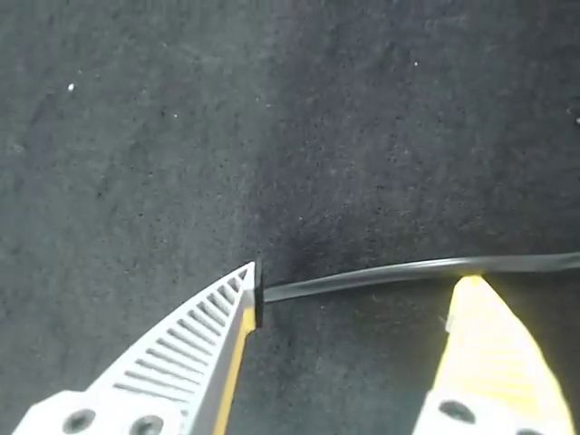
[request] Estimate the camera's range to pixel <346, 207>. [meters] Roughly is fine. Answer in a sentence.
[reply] Pixel <346, 207> sits 0.13m from the camera.
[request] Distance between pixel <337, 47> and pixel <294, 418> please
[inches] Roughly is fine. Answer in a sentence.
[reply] distance from pixel <337, 47> to pixel <294, 418> is roughly 5in
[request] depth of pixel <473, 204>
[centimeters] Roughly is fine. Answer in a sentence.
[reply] From the lens, pixel <473, 204> is about 13cm away.
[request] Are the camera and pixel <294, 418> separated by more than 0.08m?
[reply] yes
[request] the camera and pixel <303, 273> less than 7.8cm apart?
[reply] no
